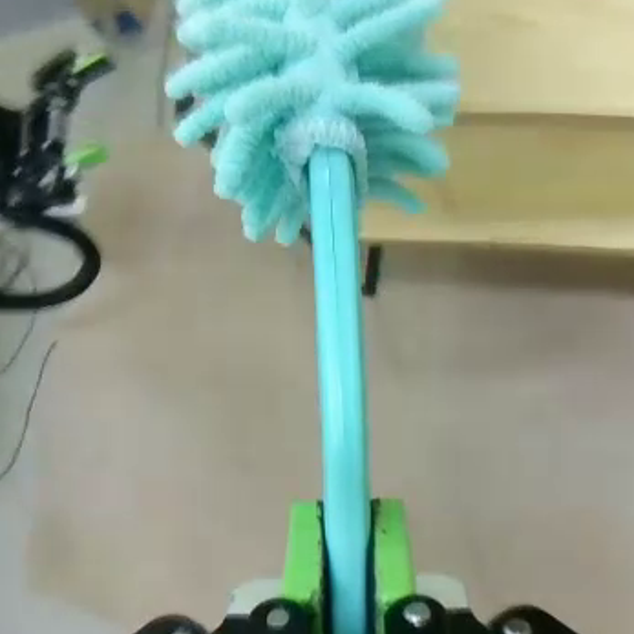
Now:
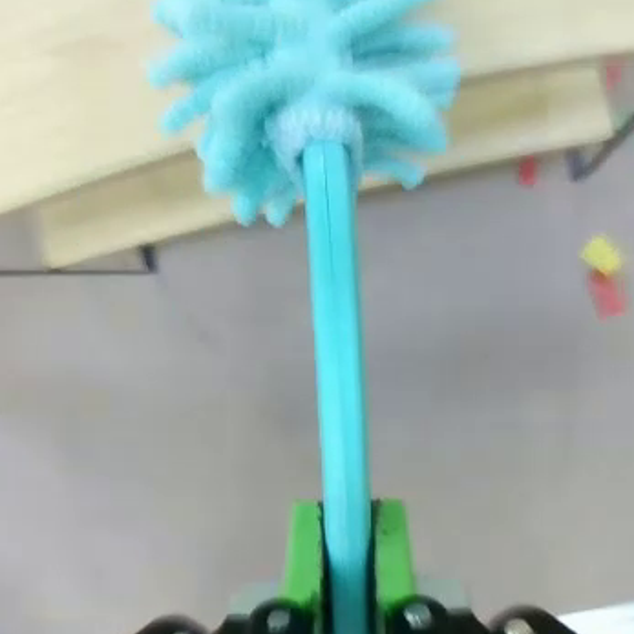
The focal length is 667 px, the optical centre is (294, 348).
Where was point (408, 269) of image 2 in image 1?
[601, 357]
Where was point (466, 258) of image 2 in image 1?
out of view
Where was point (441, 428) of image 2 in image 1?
[585, 513]
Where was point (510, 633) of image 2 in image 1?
on the gripper
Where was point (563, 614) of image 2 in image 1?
out of view
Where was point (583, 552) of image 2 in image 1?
out of view
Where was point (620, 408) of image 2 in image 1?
out of view
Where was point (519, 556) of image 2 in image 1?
out of view
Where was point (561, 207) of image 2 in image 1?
out of view
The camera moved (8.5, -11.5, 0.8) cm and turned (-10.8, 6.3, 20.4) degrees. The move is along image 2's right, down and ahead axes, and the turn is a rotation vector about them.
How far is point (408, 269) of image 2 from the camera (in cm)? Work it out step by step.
Same point in image 1: (601, 357)
Lens distortion: too large to triangulate
Depth by eye ≈ 56.2 cm
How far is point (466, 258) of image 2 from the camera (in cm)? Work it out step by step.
Same point in image 1: out of view, so can't triangulate
Depth by eye ≈ 54.5 cm
